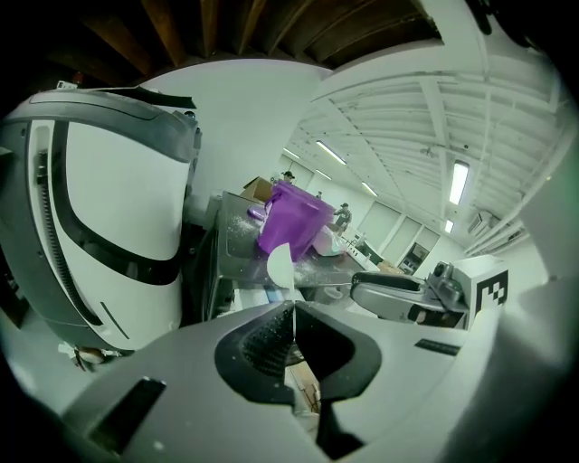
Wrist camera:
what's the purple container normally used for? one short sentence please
it's normally used for holding or carrying things.
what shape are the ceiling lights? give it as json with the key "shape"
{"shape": "long rectangle"}
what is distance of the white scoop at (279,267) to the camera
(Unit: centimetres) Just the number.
13.3
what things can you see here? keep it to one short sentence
there's a purple bucket, a white scoop-like thing, a cardboard box, a table, robot parts and some ceiling lights.
